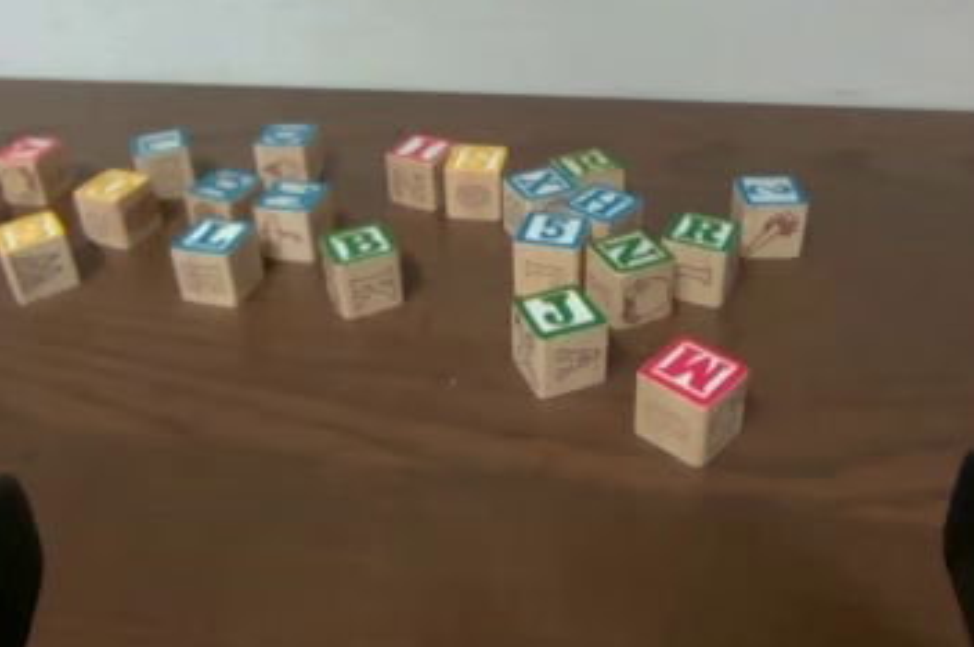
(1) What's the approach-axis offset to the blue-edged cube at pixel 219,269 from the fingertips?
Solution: approximately 29.3 cm
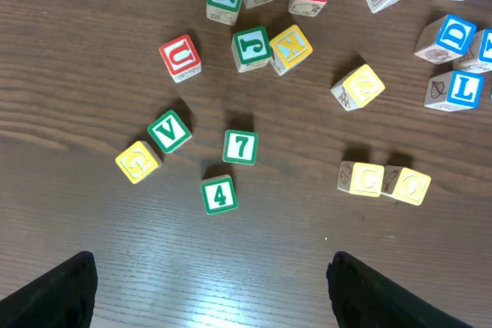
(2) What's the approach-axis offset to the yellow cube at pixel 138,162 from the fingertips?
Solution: approximately 17.8 cm
